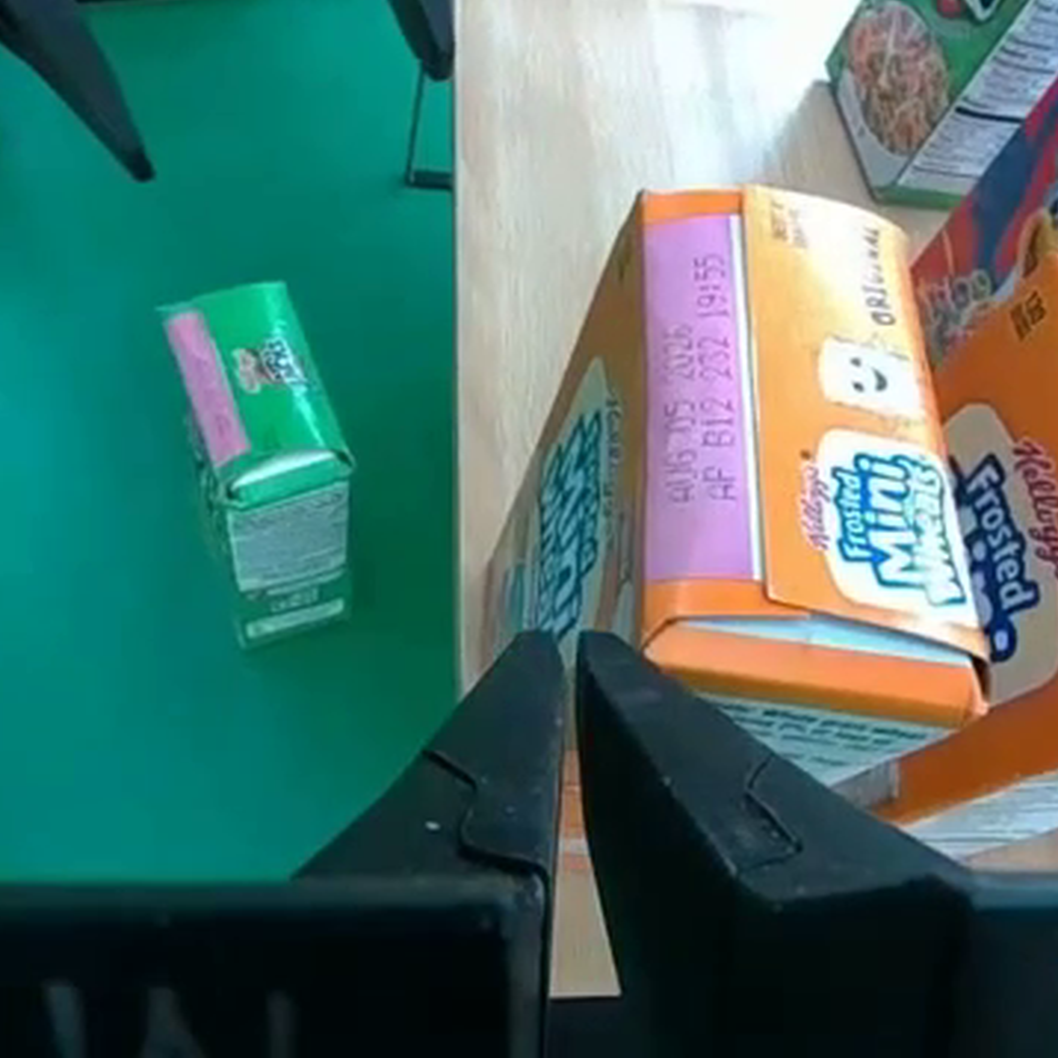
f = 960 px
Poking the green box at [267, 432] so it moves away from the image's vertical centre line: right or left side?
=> right
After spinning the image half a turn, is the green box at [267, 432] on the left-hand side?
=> no
